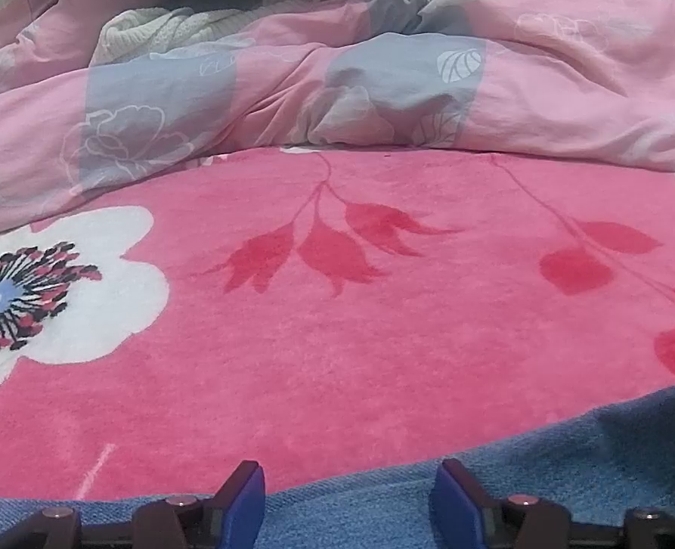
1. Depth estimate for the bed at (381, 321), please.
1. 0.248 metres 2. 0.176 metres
1
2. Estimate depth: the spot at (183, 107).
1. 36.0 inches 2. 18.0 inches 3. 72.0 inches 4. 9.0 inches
2
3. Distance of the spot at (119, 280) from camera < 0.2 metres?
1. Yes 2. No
2
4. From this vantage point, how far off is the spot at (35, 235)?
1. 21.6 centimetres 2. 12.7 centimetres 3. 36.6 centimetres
3
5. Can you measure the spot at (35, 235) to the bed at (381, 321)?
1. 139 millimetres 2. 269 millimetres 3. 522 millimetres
2
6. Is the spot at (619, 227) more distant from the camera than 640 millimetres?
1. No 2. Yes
1
